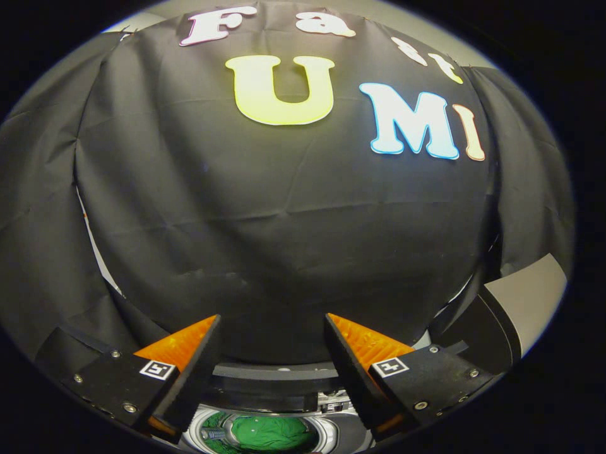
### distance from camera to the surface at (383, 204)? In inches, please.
~24 in

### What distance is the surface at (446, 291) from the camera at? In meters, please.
~0.77 m

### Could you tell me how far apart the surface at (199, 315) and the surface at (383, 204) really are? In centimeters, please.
~74 cm

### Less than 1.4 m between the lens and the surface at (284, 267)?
yes

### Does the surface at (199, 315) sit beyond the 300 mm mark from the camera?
yes

